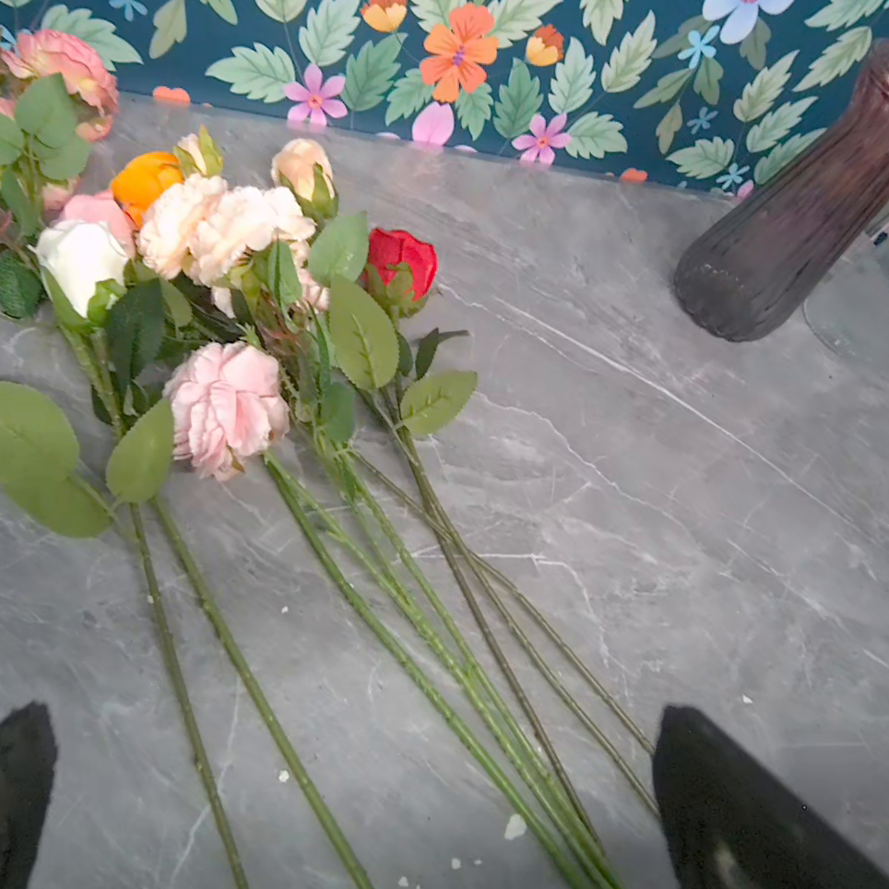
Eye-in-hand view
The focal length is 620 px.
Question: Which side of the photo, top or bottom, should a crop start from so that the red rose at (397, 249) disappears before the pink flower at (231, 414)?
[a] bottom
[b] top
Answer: b

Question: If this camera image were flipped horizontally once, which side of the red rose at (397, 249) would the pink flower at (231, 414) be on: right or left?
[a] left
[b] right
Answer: b

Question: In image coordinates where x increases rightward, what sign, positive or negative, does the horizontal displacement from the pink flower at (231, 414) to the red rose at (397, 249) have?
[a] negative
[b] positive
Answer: b

